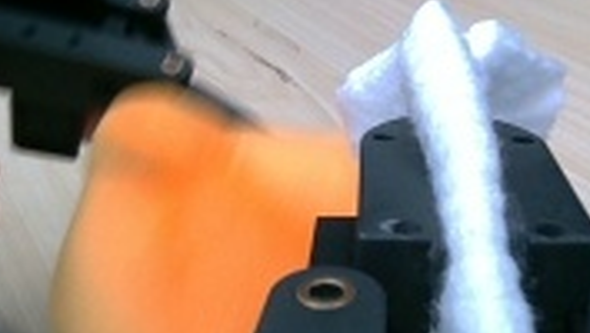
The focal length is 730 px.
Tell which is farther away: point (585, 328) or point (111, 171).
Options: point (111, 171) | point (585, 328)
Answer: point (111, 171)
Say the depth of the folded white wipe at (468, 158).
Options: 3.6 inches | 5.2 inches
Answer: 3.6 inches
Depth to point (431, 218), please.
Options: 3.2 inches | 9.2 inches | 5.4 inches
Answer: 3.2 inches
Is point (198, 24) in excess of 30 inches from the lens?
Options: No | Yes
Answer: No
